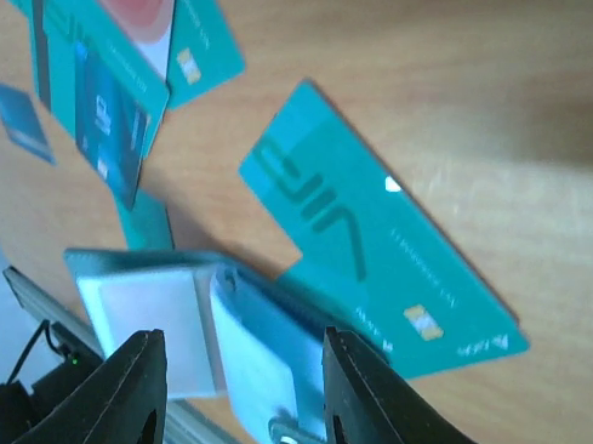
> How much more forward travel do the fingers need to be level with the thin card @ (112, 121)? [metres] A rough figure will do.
Approximately 0.15 m
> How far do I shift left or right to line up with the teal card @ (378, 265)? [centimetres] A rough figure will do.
Right 4 cm
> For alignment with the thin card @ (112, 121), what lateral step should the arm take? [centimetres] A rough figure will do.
Left 6 cm
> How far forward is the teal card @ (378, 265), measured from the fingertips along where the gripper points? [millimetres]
Approximately 49 mm
